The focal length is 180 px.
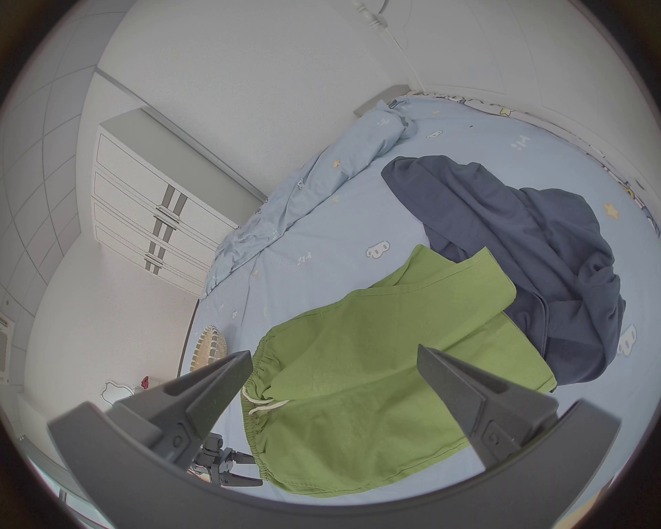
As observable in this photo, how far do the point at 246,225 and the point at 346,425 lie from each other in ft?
3.718

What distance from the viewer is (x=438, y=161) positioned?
0.987ft

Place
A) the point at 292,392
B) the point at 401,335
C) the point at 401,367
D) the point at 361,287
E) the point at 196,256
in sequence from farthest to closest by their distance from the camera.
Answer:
the point at 196,256
the point at 361,287
the point at 292,392
the point at 401,335
the point at 401,367

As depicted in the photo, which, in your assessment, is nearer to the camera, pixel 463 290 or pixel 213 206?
pixel 463 290

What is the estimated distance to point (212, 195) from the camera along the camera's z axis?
1.227 metres

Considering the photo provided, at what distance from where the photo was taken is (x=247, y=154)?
1.353 metres

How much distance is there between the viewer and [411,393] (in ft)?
0.618

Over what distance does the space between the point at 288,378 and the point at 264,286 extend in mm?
370

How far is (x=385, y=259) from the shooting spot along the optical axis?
1.084 feet

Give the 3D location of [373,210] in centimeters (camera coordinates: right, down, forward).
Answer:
(10.8, -13.5, 42.4)

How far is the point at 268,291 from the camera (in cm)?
55.6

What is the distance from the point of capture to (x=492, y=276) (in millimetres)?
162

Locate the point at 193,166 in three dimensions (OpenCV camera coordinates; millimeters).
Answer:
(-1133, -827, 1151)

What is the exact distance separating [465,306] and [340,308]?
205 mm

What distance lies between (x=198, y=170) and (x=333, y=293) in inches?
63.60

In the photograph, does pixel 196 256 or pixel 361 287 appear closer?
pixel 361 287

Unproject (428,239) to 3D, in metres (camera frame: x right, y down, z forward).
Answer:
(0.175, -0.045, 0.289)

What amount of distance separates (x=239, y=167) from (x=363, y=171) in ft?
4.691

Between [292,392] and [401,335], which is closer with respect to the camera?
[401,335]

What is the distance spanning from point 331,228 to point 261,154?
137.8cm

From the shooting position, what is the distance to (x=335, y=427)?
219 mm

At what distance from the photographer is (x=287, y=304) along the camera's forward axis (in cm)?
45.6

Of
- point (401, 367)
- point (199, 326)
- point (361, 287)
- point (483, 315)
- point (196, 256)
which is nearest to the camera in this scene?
point (483, 315)
